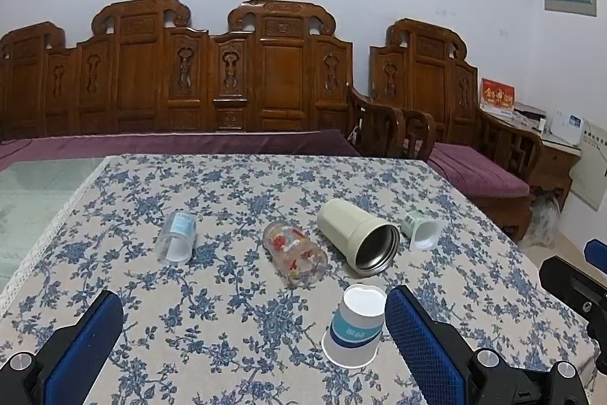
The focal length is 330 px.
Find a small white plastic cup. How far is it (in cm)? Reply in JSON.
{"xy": [175, 244], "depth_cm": 48.6}
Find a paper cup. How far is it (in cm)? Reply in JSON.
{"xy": [351, 337], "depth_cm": 31.9}
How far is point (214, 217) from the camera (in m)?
0.62
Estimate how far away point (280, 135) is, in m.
1.44
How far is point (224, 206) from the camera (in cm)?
66.1
